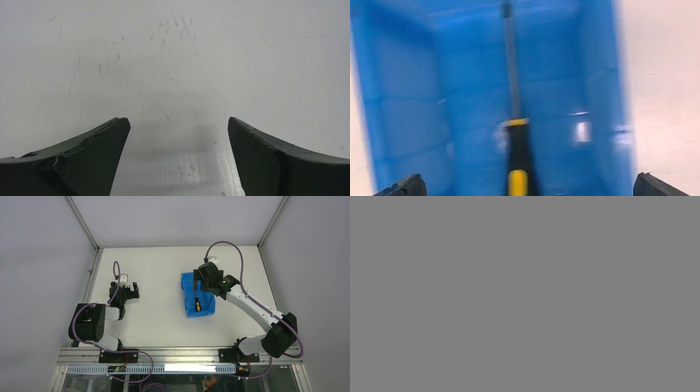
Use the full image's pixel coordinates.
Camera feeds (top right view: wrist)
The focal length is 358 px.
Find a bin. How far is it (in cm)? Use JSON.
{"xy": [399, 119], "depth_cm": 23.6}
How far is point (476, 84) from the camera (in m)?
0.31
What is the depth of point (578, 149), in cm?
30.8
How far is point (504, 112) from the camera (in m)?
0.31
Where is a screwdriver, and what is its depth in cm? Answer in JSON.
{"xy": [520, 187], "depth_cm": 29.1}
